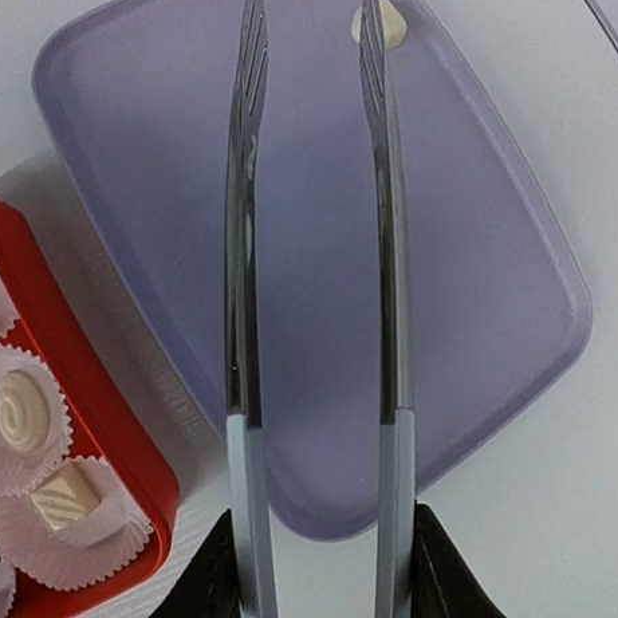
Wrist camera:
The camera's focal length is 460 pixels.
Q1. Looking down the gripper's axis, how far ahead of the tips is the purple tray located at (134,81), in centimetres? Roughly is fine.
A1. I'd say 17 cm.

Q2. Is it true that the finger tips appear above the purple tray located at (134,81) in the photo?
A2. No.

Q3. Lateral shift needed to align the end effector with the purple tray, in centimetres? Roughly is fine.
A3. Maybe 10 cm to the left.

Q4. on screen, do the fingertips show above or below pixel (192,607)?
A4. The fingertips appear above pixel (192,607) in the photo.

